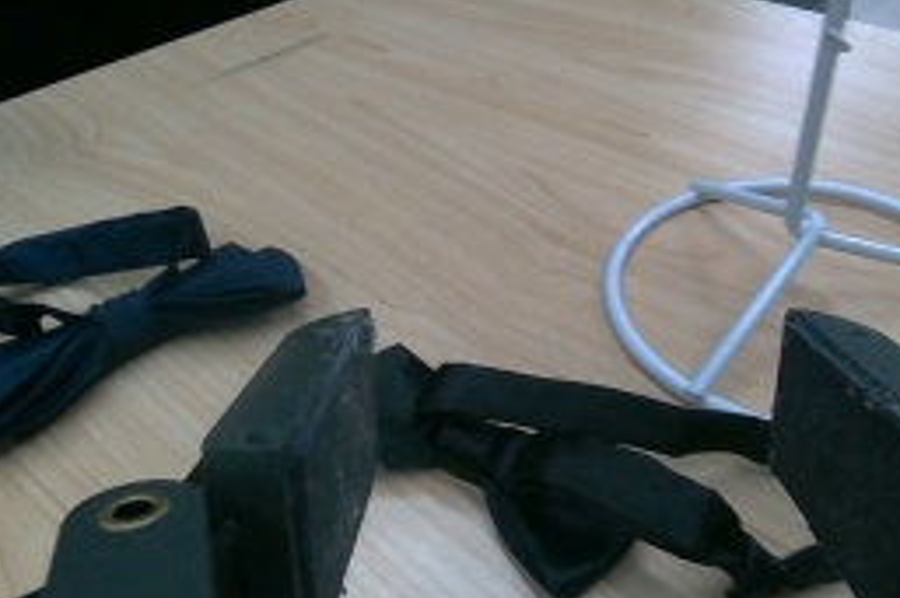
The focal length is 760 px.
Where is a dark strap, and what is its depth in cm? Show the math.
Location: (537, 438)
Endpoints: (580, 593), (619, 394)
Apparent span = sqrt((619 - 580)^2 + (593 - 394)^2) = 203 px
True span: about 5.0 cm
Distance from the camera = focal length * true span / apparent span = 760 * 5.0 / 203 = 18.7 cm
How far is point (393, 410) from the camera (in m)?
0.21
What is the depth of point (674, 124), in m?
0.36
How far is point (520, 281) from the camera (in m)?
0.27
